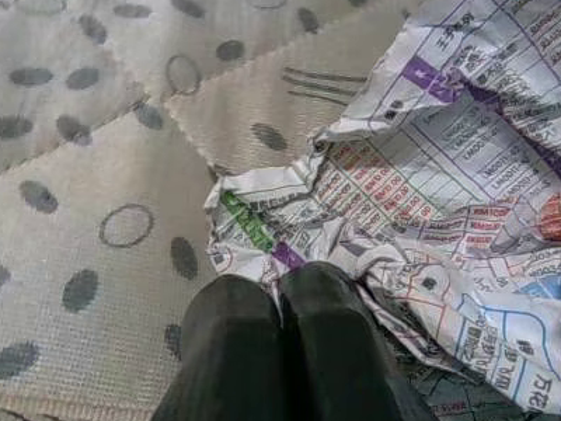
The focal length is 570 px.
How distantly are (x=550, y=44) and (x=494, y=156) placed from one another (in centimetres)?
2.3

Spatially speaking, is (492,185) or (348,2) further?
(348,2)

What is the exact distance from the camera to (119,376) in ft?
0.294

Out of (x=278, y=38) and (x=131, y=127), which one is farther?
(x=278, y=38)

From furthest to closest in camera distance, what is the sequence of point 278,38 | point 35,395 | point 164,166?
point 278,38
point 164,166
point 35,395

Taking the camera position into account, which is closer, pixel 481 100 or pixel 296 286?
pixel 296 286

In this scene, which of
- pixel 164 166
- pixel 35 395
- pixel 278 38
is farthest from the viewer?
pixel 278 38

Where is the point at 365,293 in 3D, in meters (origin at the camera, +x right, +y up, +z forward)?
(0.016, -0.016, 0.106)

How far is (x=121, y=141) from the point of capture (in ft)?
0.371

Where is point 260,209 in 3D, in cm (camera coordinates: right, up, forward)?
(-0.4, 0.0, 11.8)

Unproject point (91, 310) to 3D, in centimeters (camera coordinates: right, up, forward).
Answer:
(-3.2, -1.7, 9.4)

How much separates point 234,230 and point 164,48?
4.6 centimetres

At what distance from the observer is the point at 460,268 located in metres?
0.112

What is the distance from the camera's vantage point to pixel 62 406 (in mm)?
85

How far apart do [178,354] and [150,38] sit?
7.4 centimetres

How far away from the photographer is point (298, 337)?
0.083 metres

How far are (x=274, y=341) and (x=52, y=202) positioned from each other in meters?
0.050

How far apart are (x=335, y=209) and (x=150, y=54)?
54 mm

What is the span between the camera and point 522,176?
124 mm

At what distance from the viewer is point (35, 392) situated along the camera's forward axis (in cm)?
8.5

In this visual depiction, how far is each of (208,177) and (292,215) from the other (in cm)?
1.9

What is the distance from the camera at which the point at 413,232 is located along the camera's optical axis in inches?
4.74

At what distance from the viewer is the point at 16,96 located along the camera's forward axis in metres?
0.112
